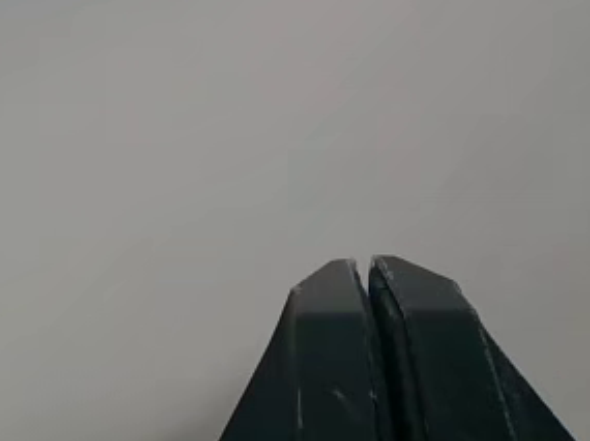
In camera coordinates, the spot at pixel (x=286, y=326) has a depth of 8 cm.
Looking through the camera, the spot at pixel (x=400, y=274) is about 8 cm away.
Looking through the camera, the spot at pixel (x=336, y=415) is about 7 cm away.
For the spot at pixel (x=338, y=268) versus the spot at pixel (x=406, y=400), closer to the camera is the spot at pixel (x=406, y=400).
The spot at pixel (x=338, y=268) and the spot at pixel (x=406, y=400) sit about 2 cm from each other.
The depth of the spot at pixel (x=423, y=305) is 8 cm.
